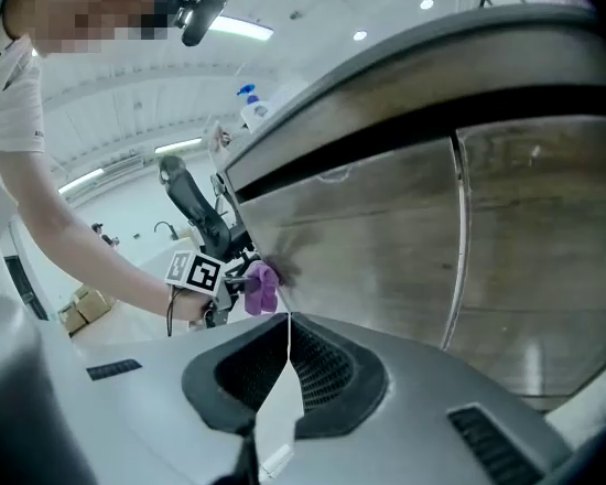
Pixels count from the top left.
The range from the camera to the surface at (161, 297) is 220 mm.
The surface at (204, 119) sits 2923 mm from the camera.
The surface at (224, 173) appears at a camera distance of 325 mm.
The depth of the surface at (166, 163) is 808 mm.
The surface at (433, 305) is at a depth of 190 mm.
